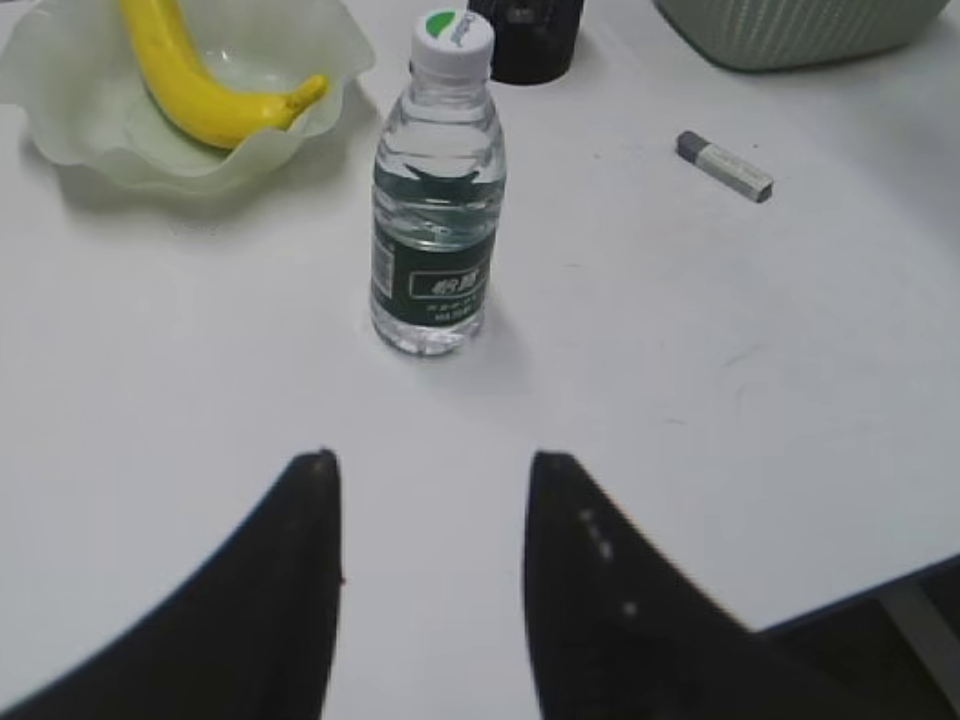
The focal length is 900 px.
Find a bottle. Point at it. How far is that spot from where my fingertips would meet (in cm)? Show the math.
Where the fingertips would meet: pixel (429, 511), depth ≈ 12.0 cm
Bottle: pixel (439, 198), depth ≈ 37.4 cm
Forward = object depth - fingertip depth = 37.4 - 12.0 = 25.4 cm
Right of the fingertips ≈ 0.9 cm
Down from the fingertips ≈ -6.4 cm
Distance = sqrt(forward^2 + right^2 + down^2) = sqrt(25.4^2 + 0.9^2 + (-6.4)^2) = 26.2 cm
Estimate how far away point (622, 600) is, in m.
0.082
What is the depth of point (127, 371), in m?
0.434
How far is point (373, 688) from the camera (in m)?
0.340
